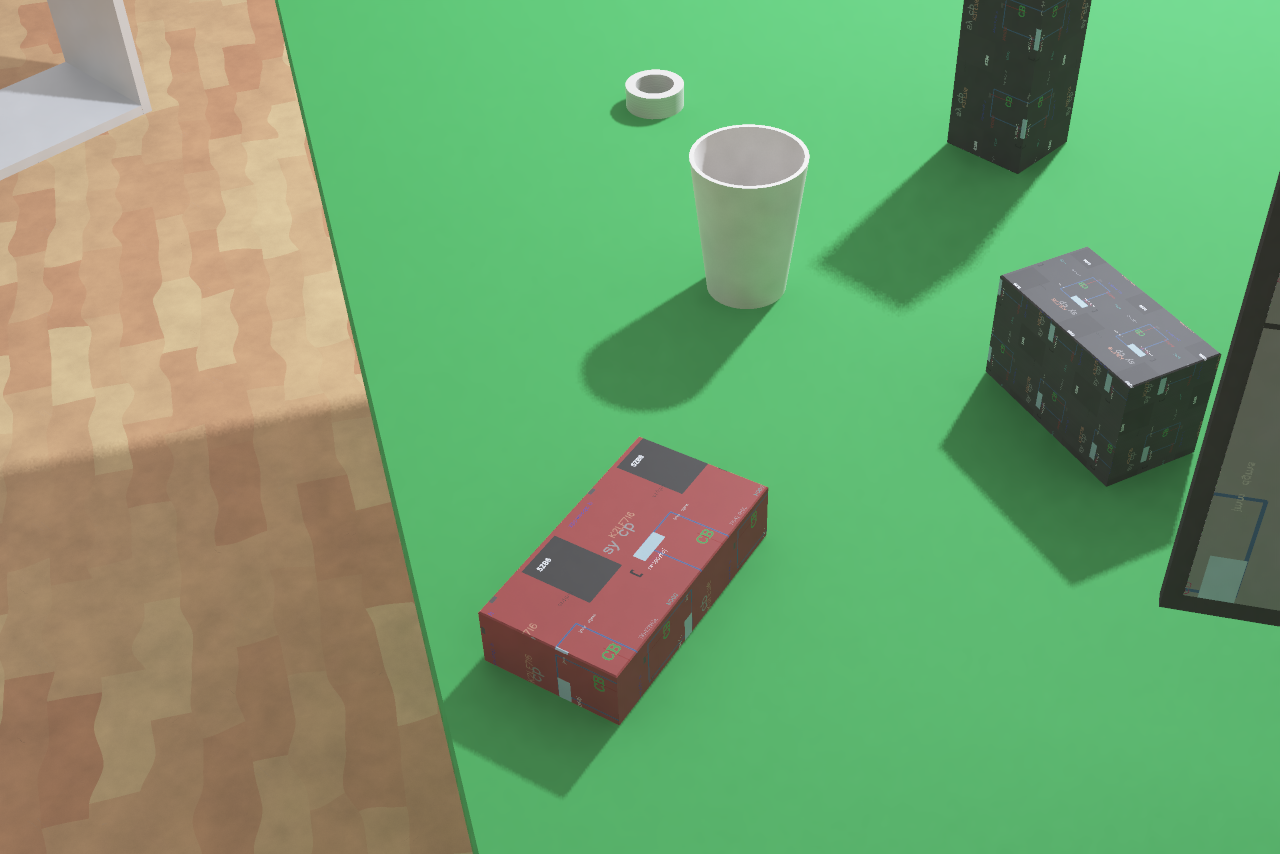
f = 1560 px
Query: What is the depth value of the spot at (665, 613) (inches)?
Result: 32.5 in
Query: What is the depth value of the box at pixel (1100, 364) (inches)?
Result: 35.9 in
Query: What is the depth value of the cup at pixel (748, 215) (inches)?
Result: 40.4 in
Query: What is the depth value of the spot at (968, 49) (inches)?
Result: 46.6 in
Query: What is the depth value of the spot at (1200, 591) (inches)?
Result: 28.6 in
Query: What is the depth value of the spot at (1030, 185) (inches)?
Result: 47.1 in
